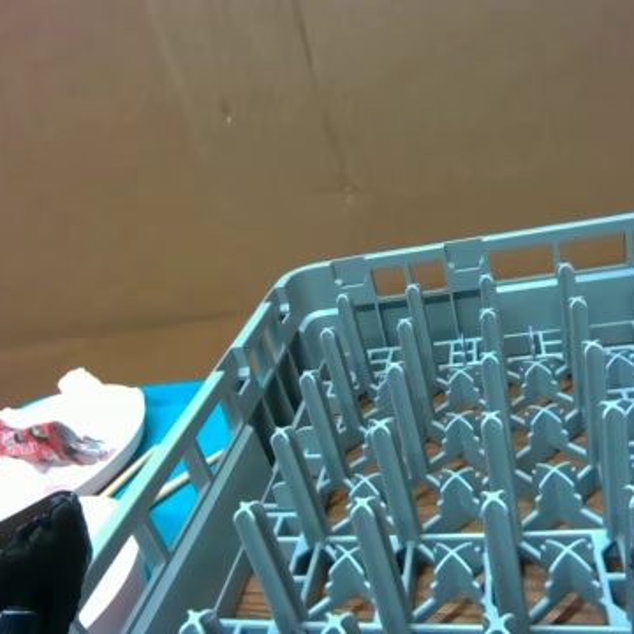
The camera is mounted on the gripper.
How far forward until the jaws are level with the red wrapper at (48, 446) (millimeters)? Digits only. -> 274
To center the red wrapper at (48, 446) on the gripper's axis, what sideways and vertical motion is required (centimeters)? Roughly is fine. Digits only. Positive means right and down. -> (-23, 20)
